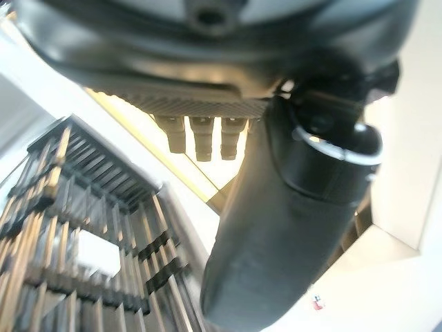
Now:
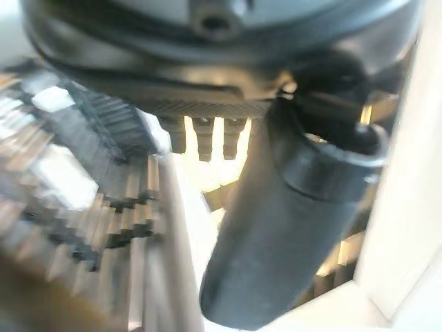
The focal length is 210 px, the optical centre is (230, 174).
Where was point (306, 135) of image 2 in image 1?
on the gripper
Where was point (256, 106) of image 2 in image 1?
on the gripper
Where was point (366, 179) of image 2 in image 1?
on the gripper
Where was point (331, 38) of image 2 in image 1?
on the gripper
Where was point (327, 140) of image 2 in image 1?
on the gripper
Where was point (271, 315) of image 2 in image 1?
on the gripper
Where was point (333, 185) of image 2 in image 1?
on the gripper
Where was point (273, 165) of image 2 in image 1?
on the gripper
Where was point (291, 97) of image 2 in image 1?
on the gripper
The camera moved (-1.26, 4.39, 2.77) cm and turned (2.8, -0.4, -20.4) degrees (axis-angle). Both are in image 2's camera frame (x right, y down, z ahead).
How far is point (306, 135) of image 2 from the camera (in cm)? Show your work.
In image 1: it moves with the camera, so can't triangulate
Estimated depth ≈ 5.1 cm
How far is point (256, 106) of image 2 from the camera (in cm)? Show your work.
In image 1: it moves with the camera, so can't triangulate
Estimated depth ≈ 6.4 cm
